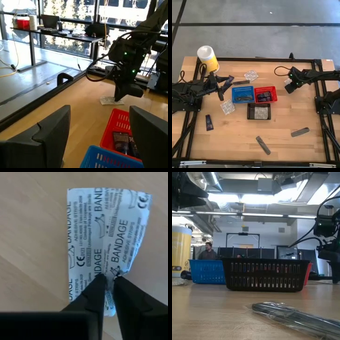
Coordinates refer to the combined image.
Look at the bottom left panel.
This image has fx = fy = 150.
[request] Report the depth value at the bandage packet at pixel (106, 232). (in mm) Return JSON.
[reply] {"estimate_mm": 91}
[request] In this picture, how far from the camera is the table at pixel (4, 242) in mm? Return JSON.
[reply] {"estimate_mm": 107}
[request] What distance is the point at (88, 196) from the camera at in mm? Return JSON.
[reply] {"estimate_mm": 89}
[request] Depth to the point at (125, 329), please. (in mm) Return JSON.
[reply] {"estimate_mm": 80}
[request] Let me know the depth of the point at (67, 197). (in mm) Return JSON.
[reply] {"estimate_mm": 94}
